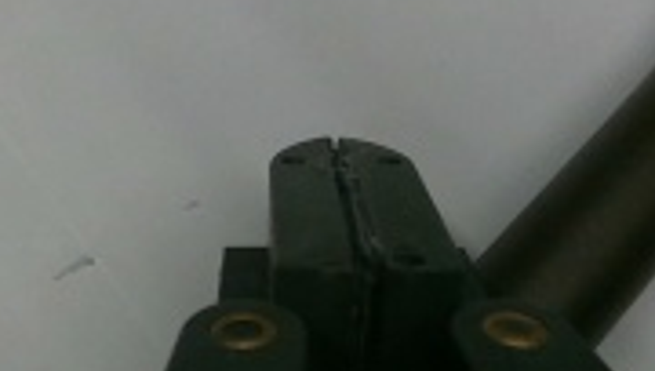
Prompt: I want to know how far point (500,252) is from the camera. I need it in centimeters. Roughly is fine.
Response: 10 cm

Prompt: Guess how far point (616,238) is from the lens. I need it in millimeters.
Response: 96 mm

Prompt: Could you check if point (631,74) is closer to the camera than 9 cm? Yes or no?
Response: no

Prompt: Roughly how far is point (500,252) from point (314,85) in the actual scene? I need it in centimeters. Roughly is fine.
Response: 5 cm

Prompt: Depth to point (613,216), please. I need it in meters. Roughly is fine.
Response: 0.10 m

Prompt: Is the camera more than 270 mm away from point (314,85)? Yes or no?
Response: no

